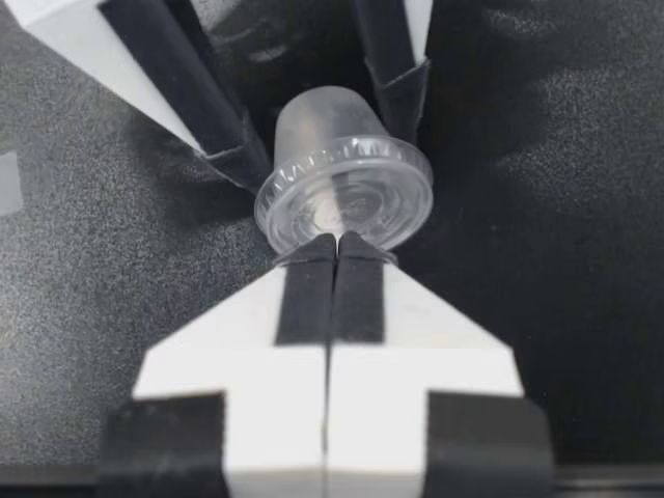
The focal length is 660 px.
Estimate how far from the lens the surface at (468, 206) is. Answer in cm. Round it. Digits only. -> 19
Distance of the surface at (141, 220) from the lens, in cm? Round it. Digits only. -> 21
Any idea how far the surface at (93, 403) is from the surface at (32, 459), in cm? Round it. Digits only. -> 3
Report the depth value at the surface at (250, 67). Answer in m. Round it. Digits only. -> 0.21
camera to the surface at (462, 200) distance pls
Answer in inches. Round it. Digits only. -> 8
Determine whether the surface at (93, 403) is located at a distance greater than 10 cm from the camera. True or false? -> True.
